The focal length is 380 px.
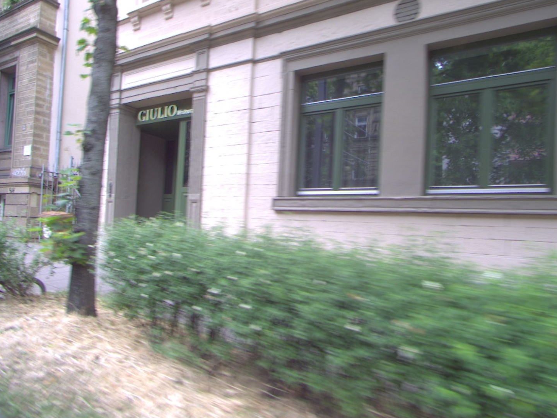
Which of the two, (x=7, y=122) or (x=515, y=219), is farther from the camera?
(x=7, y=122)

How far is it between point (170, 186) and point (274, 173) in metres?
4.26

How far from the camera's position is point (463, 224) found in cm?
452

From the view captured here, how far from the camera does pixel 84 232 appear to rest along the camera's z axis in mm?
3774

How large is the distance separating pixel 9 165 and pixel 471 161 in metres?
11.4

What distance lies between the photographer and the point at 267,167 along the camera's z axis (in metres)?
6.03

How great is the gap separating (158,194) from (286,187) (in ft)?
14.6

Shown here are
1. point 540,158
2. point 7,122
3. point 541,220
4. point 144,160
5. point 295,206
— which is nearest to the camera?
point 541,220

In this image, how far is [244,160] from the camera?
20.4 feet

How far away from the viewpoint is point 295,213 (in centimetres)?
572

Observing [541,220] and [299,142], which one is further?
[299,142]

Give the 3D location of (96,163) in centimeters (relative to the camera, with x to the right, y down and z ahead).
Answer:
(-182, -43, 386)

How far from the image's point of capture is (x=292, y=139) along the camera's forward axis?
5.90m

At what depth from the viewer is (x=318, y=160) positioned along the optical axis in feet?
20.3

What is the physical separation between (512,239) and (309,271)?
10.7 ft

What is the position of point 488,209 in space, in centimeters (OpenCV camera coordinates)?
(238, 1, 430)

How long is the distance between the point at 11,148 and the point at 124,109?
4.66 m

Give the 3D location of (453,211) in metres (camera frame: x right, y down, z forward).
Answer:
(2.08, 0.04, 4.51)

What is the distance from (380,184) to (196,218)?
10.7ft

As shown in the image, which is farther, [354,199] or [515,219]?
[354,199]

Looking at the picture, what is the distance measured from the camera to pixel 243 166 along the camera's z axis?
6.21 m

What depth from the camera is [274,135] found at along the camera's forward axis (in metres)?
6.03

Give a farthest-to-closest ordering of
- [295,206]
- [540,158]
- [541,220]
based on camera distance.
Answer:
[295,206] → [540,158] → [541,220]
